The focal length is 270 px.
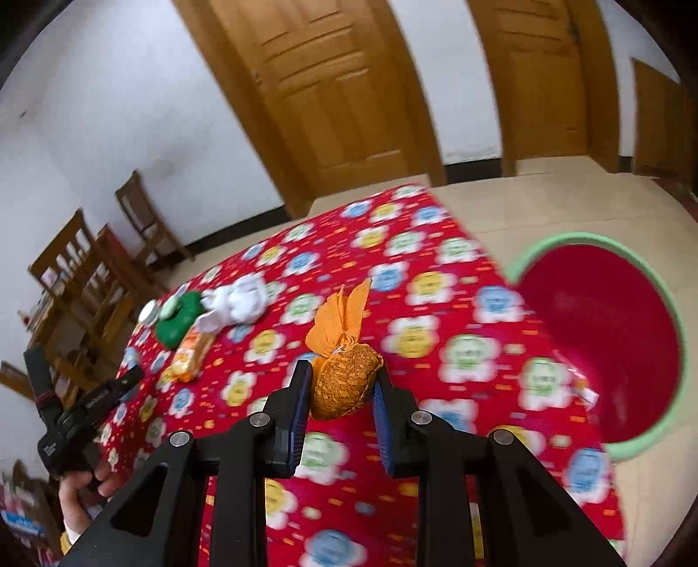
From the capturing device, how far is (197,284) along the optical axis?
0.398 meters

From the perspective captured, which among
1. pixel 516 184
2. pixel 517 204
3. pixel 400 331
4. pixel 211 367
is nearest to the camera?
pixel 400 331

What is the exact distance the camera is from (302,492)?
0.145 metres

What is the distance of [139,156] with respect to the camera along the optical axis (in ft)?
4.267

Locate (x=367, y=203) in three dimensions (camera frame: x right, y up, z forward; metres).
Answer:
(0.033, 0.132, 0.357)

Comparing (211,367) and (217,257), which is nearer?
(211,367)

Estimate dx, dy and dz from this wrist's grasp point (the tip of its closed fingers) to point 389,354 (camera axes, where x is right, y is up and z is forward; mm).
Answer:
(33, -5, 65)

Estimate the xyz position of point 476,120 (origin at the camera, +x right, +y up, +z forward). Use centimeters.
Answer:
(67.7, 90.7, 103.1)

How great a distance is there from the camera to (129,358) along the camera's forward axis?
346 mm

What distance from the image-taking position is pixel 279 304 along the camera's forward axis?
281 millimetres

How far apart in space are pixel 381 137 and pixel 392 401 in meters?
1.633

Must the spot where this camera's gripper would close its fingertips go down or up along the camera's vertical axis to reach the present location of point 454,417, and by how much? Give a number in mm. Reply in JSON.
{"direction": "down", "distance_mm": 37}

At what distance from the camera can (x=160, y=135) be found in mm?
1206

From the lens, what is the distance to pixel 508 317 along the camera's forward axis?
173 millimetres

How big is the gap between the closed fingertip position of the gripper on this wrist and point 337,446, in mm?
71

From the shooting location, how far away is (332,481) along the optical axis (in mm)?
145

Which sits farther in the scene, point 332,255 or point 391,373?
point 332,255

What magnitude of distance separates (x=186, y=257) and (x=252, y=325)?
80.20 inches

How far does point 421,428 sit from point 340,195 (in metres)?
1.759

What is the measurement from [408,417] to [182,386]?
0.911 feet

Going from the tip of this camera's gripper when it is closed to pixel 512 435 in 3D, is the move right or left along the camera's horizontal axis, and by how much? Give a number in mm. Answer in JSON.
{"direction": "right", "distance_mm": 50}

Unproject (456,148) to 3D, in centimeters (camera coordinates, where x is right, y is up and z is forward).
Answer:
(60.0, 79.4, 118.2)

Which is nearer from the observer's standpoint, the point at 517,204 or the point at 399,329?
the point at 399,329

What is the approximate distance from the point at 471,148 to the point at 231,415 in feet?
5.007

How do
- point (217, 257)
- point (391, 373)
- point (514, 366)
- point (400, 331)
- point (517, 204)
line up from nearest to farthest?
point (514, 366)
point (391, 373)
point (400, 331)
point (517, 204)
point (217, 257)

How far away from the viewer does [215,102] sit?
1079 millimetres

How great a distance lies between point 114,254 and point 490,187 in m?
2.098
